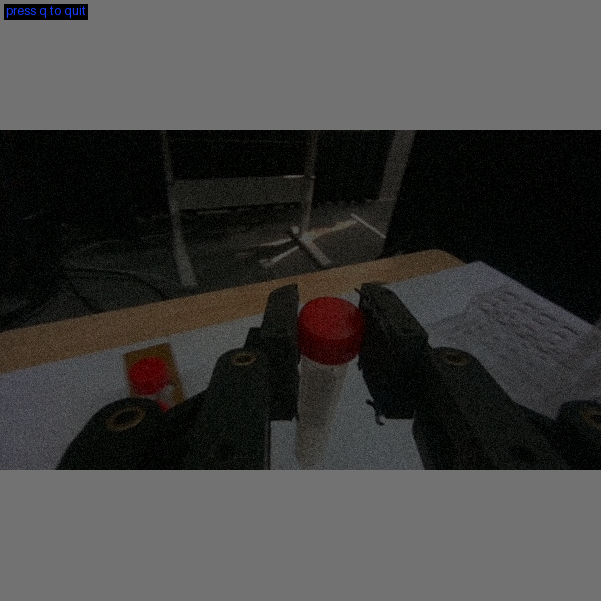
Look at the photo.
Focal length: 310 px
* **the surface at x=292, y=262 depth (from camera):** 1722 mm
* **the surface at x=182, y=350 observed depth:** 359 mm
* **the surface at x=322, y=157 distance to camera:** 2180 mm
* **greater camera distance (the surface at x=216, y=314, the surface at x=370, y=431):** the surface at x=216, y=314
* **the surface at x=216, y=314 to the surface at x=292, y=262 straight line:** 1303 mm
